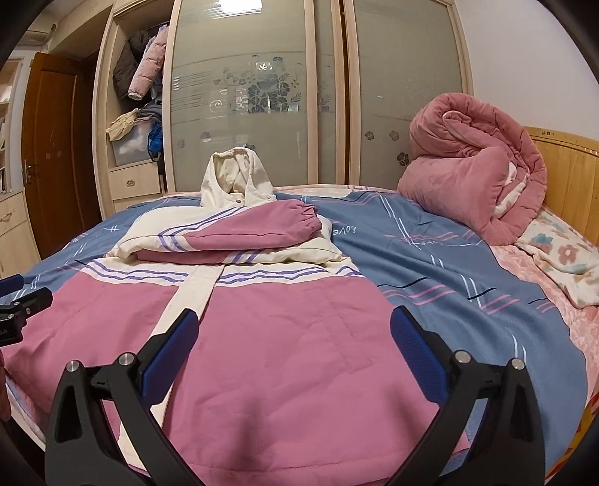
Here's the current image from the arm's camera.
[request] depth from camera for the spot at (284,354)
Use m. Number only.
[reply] 0.20
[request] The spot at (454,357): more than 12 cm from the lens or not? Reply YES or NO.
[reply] NO
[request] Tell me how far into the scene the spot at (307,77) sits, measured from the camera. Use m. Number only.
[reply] 0.94
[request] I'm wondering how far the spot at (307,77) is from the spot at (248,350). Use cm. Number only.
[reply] 120
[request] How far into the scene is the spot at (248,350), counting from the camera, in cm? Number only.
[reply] 21
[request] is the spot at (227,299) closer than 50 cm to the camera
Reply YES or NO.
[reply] YES
